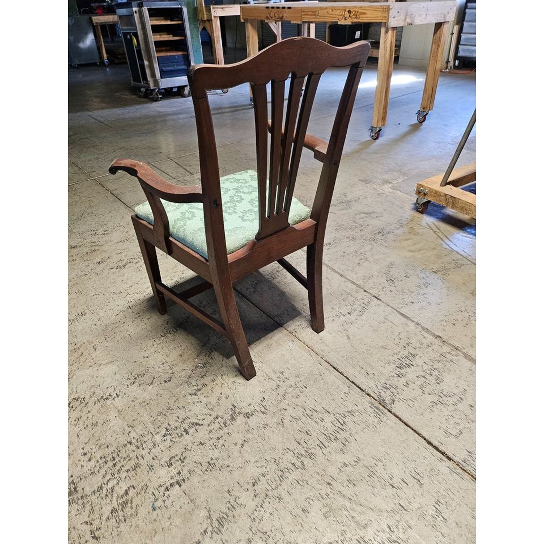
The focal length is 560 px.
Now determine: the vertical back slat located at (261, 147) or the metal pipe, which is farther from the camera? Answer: That would be the metal pipe.
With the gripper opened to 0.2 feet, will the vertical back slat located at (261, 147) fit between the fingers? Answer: Yes
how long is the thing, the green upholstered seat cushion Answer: That's around 1.7 feet.
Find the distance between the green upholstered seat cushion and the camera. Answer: That's 5.5 feet.
